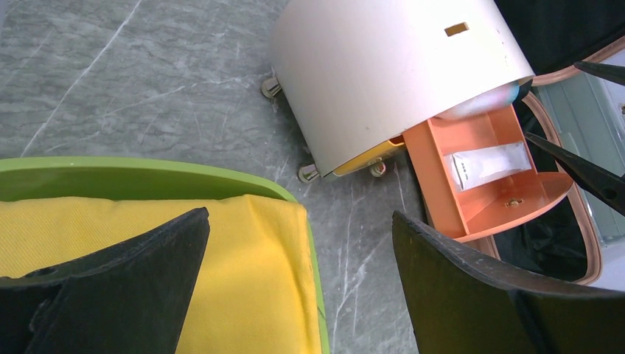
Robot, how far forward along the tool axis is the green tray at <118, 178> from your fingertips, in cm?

7.0 cm

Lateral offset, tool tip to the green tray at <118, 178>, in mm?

143 mm to the left

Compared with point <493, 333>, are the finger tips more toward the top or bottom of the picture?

top

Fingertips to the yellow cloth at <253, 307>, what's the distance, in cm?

14.6 cm

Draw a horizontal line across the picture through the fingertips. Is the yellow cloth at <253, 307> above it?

no

